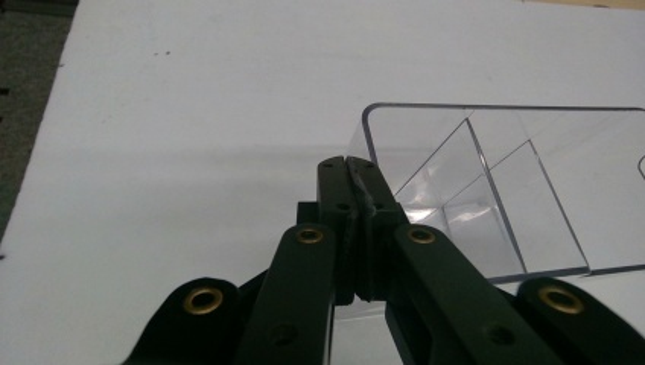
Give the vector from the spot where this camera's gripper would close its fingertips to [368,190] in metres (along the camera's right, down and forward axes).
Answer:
(0.003, 0.000, -0.020)

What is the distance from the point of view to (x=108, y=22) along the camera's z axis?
23.2 cm

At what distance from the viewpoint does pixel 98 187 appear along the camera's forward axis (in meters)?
0.18

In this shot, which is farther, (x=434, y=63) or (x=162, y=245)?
(x=434, y=63)

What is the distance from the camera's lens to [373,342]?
0.17 meters

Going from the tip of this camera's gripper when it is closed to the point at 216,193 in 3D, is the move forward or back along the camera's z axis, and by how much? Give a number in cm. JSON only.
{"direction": "forward", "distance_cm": 8.1}

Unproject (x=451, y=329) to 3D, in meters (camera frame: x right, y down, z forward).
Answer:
(0.020, 0.023, 0.051)

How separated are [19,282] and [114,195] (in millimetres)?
56

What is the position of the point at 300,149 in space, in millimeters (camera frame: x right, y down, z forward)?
(-15, -22, 216)

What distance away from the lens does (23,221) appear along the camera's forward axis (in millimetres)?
167

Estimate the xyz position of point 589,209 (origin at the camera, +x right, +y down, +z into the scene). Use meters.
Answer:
(0.194, 0.019, 0.238)

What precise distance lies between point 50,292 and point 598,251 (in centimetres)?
32.5

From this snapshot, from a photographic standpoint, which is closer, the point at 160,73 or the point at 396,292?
the point at 396,292

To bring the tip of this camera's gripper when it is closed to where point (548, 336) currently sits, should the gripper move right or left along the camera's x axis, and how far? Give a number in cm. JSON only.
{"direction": "right", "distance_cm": 2.8}

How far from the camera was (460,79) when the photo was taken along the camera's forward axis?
27.2cm

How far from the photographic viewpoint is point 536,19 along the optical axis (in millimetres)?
330

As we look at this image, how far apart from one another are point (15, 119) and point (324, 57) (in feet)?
3.20

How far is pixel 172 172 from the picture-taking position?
0.19 metres

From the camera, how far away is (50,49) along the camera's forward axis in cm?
93.7

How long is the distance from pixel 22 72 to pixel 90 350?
1096mm

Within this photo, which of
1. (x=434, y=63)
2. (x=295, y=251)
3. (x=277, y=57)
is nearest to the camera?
(x=295, y=251)

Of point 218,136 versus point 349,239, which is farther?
point 218,136

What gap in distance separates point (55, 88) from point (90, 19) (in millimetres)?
64

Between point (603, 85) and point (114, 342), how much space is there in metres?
0.42

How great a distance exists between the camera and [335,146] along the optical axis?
0.22m

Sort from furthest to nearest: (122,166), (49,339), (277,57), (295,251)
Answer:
(277,57) → (122,166) → (49,339) → (295,251)

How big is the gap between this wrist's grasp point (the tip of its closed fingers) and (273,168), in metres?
0.10
